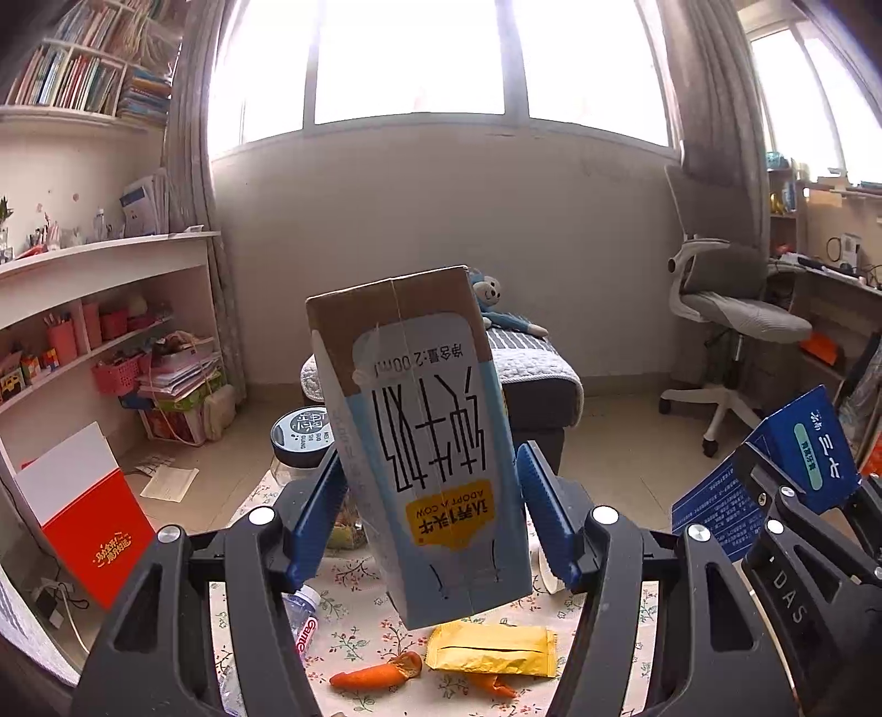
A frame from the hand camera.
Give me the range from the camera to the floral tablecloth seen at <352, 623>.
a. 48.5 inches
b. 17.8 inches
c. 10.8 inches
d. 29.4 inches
c
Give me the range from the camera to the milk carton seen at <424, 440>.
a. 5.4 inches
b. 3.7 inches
b
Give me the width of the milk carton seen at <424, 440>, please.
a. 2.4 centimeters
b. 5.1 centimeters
b
